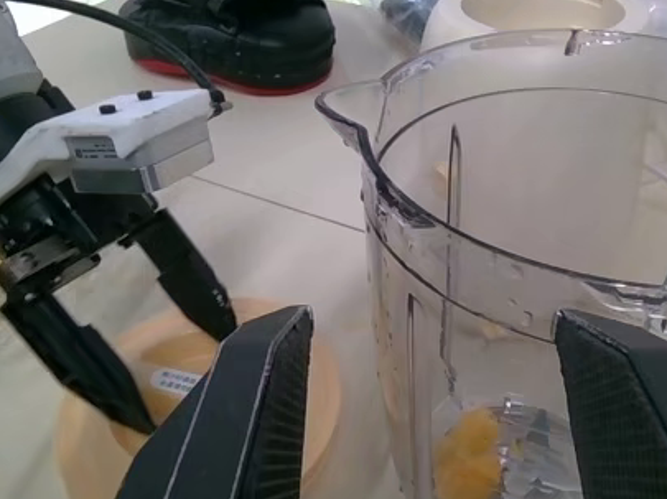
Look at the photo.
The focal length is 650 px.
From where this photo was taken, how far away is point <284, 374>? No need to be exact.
8 cm.
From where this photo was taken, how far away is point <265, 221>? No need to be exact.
43 cm.
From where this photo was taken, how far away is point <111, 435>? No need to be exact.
27 cm.
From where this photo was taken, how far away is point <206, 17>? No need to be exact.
59 cm.
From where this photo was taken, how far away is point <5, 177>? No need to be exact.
22 cm.
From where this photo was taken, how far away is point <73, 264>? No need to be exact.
25 cm.
